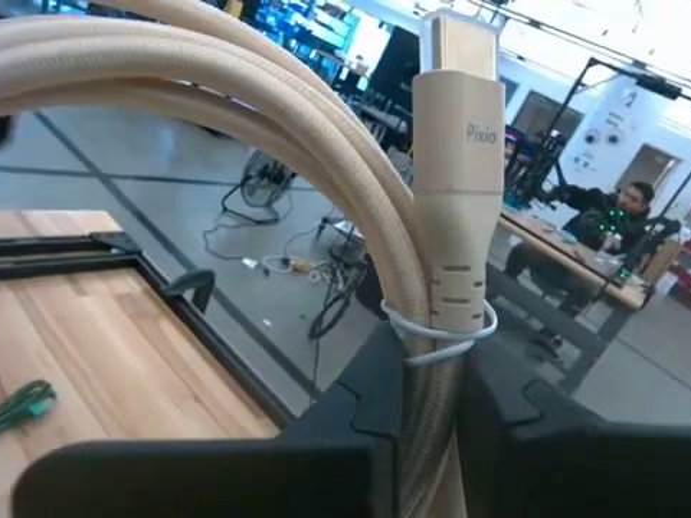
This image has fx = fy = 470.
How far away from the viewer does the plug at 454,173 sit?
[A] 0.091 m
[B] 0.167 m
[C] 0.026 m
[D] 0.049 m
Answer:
[A] 0.091 m
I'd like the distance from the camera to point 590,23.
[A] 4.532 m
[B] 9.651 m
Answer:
[A] 4.532 m
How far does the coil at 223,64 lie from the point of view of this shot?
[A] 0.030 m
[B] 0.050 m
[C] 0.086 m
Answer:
[C] 0.086 m
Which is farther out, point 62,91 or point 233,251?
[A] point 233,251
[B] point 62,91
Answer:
[A] point 233,251
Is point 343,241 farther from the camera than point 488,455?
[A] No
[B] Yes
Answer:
[B] Yes
